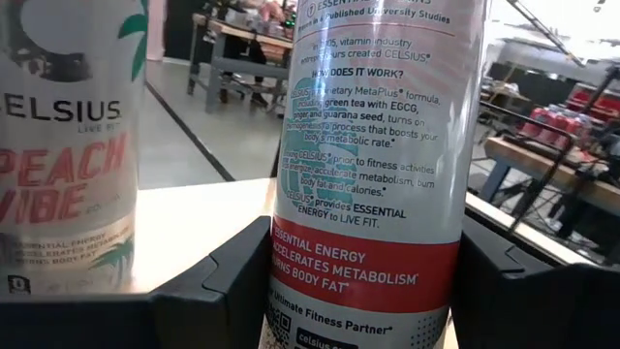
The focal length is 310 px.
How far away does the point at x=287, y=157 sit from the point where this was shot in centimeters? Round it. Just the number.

8

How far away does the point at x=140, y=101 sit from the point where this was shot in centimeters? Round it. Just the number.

13

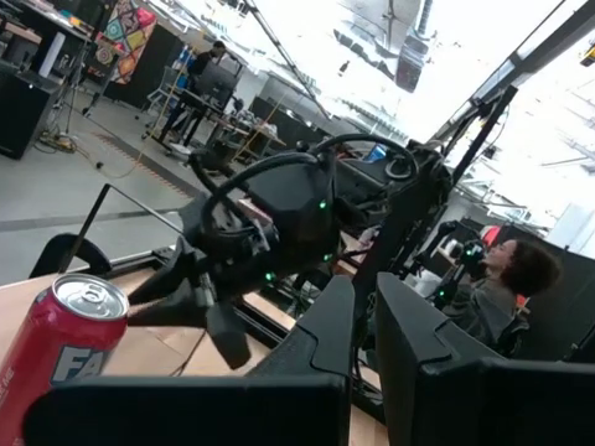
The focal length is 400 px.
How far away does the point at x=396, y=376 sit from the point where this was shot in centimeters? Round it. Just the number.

7

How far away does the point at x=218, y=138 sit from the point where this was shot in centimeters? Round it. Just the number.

570

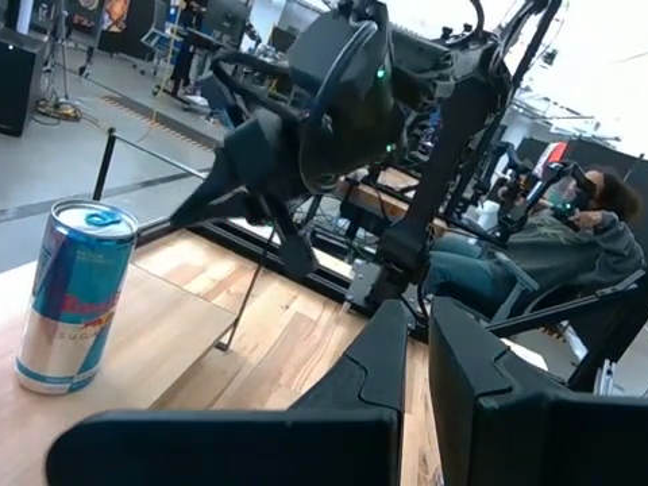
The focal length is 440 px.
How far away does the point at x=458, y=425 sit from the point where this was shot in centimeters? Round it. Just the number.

7

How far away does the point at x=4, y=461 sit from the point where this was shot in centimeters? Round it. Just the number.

28

